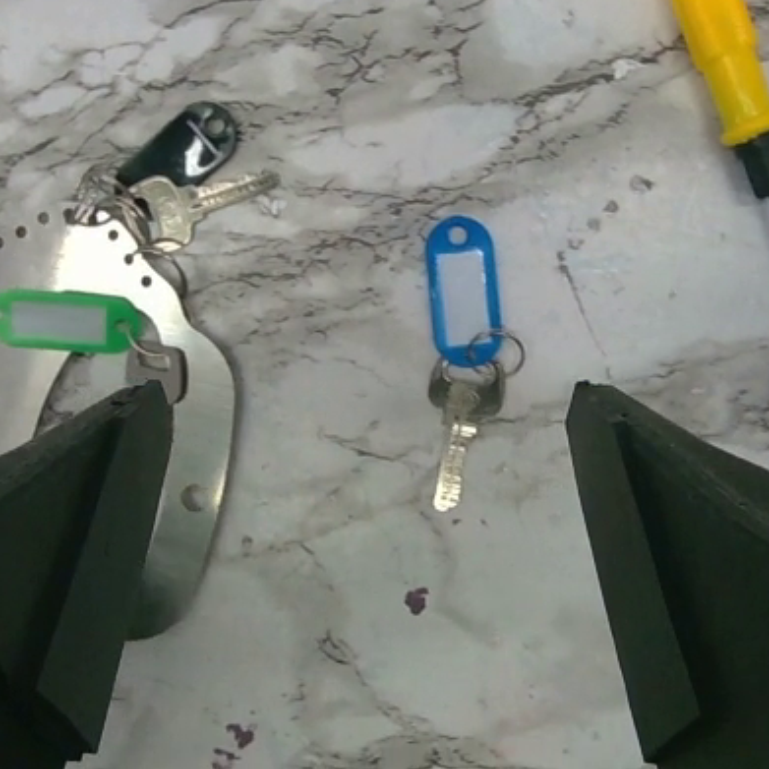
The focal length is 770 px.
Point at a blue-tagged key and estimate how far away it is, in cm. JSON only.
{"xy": [465, 311], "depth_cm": 25.0}
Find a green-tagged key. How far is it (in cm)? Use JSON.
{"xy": [77, 321], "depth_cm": 26.0}
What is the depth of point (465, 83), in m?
0.251
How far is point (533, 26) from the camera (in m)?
0.248
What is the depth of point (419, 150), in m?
0.253
